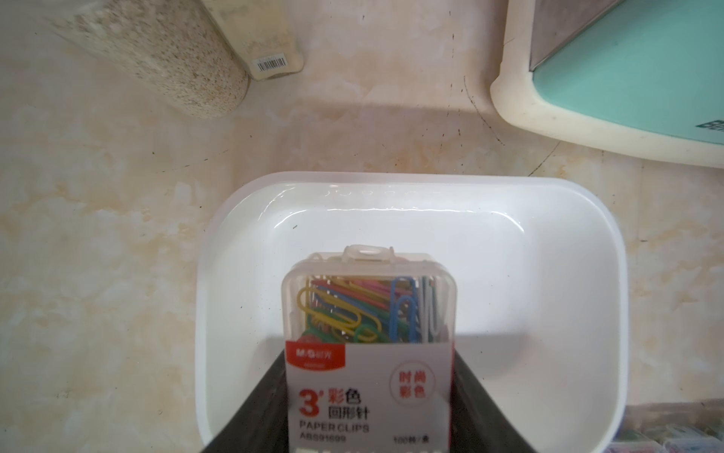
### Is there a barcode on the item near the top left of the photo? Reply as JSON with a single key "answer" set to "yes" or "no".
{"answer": "yes"}

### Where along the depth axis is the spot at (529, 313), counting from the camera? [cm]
20.7cm

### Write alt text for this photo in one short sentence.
A clear-topped box with a printed label is held over a white tray on a marbled surface.

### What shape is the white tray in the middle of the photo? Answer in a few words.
Rectangular with rounded corners

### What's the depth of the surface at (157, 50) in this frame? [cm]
12.1cm

